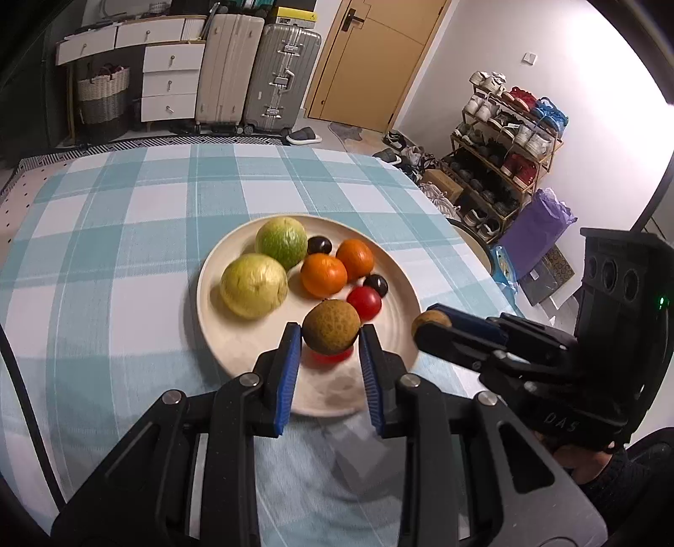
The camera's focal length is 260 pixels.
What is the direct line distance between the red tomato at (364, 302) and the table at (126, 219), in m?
I get 0.31 metres.
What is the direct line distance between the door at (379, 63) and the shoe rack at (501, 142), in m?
I get 1.39 metres.
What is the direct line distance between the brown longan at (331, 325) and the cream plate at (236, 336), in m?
I get 0.13 metres.
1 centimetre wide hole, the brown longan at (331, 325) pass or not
no
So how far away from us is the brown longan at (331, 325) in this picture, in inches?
Somewhere near 5 inches.
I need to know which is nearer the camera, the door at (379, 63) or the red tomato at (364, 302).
I'd say the red tomato.
